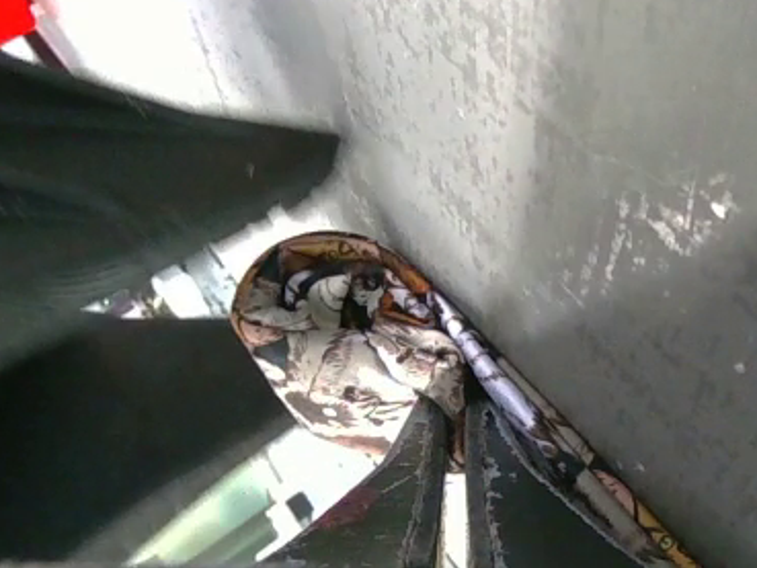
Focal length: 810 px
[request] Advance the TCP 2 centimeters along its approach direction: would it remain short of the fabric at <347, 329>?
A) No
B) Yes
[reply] A
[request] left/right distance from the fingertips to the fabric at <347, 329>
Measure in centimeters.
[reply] Left 2.0 centimeters.
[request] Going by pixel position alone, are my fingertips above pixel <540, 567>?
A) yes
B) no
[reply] A
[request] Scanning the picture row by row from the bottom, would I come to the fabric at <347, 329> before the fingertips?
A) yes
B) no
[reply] B
